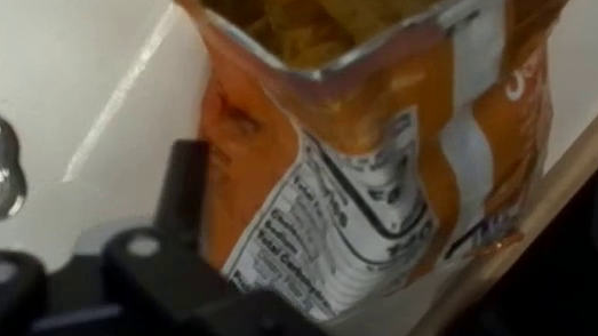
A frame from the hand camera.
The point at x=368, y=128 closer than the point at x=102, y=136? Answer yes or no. Yes
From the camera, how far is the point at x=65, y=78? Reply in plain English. Close to 9.1 inches.
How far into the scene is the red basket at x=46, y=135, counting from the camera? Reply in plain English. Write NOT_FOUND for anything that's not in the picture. NOT_FOUND
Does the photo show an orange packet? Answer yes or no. Yes
